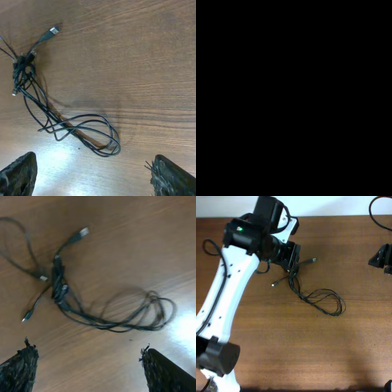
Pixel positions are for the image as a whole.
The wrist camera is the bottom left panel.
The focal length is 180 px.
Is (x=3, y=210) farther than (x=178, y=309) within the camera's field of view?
No

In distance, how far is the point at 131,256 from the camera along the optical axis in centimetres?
37.7

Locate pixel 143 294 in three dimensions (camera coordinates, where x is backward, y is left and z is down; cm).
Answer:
(-38.2, -9.8, 0.2)

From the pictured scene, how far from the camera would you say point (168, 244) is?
0.40 m

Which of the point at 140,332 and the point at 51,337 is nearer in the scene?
the point at 51,337

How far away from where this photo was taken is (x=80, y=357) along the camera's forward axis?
35.3cm

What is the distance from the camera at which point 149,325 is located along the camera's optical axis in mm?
384

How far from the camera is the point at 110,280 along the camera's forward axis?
1.205ft

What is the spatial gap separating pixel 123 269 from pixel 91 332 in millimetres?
146

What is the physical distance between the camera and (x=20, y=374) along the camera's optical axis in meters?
0.07

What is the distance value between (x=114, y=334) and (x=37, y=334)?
0.506ft

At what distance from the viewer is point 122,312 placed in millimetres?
372

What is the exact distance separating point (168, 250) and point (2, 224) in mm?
347

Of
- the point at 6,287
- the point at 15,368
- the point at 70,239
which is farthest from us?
the point at 70,239

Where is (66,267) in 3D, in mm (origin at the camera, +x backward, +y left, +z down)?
(-349, 63, -52)

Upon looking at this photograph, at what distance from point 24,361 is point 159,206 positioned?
1.391 feet

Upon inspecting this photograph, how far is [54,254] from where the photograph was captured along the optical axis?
344 millimetres
